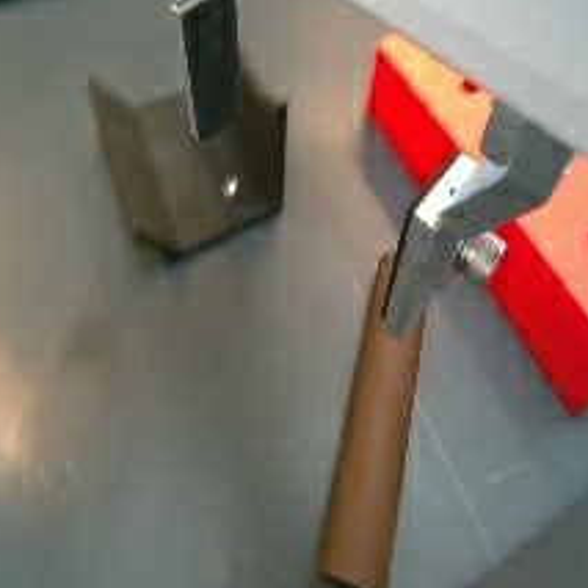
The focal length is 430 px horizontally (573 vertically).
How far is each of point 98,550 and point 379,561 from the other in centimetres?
14.3

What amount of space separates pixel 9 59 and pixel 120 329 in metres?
0.245

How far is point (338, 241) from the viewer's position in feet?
1.010

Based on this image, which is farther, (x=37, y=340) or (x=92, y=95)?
(x=92, y=95)

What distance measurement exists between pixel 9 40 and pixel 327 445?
0.390m

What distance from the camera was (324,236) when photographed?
1.014 feet

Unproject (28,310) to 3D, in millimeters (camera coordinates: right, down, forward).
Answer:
(-172, 8, 272)

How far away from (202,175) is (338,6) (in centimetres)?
21.4

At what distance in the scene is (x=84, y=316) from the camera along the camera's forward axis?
27.3 cm

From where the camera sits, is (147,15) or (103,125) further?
(147,15)

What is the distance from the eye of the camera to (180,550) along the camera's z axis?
22.2 centimetres

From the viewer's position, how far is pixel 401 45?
1.057 ft

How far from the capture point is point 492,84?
66mm

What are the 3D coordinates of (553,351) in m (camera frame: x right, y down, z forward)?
(0.156, 0.026, 0.263)

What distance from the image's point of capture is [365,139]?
0.350 meters

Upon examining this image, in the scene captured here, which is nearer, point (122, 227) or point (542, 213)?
point (542, 213)

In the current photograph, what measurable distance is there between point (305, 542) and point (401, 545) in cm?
5.1

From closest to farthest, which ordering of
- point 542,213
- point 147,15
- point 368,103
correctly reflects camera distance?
point 542,213 < point 368,103 < point 147,15

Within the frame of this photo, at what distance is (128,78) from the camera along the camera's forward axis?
0.365 meters

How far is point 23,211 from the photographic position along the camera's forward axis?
0.995ft

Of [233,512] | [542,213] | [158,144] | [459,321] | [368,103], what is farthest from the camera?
[368,103]

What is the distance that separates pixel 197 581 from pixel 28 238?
0.210 metres

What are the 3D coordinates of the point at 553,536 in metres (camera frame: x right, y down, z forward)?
(0.133, 0.094, 0.226)
